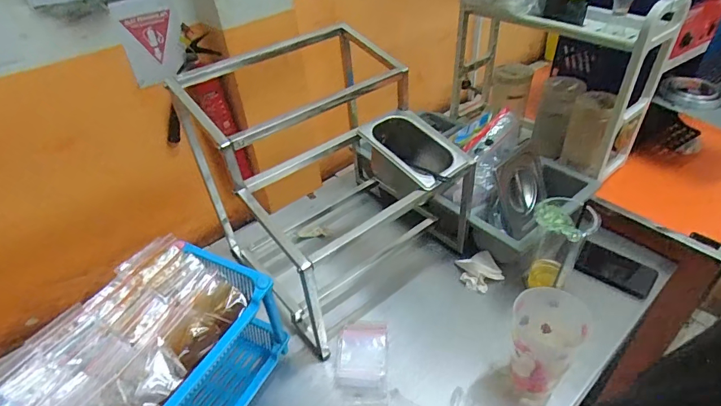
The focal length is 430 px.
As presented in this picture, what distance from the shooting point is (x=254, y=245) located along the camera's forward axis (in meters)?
0.872

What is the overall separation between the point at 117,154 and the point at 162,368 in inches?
60.31

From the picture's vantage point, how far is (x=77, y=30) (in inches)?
55.67

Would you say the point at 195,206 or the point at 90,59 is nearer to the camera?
the point at 90,59

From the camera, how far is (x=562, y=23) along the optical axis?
0.832 metres

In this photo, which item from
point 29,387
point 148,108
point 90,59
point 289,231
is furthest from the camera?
point 148,108

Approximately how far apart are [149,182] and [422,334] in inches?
62.00

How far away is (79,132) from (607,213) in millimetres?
1840

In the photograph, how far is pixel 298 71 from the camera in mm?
1442

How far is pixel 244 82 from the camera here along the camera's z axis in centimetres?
155.7

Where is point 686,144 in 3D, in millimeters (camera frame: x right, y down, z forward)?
(775, -138, 1015)

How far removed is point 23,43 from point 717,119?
1.944 m

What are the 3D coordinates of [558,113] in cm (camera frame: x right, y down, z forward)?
(45.5, -20.5, 98.0)

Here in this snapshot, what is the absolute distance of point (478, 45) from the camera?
1.031 m

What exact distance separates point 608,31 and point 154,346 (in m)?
0.936

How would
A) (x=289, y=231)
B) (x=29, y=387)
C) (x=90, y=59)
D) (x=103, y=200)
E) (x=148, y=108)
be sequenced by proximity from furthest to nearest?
(x=103, y=200)
(x=148, y=108)
(x=90, y=59)
(x=289, y=231)
(x=29, y=387)

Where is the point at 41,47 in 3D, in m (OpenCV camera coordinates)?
(-1.046, -0.509, 1.394)

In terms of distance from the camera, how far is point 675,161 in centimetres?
104.6

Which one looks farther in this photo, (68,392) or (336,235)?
(336,235)

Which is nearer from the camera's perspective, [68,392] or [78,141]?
[68,392]

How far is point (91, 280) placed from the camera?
1945 mm

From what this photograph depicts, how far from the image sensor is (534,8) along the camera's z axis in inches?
34.15

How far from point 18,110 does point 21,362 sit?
1440 mm
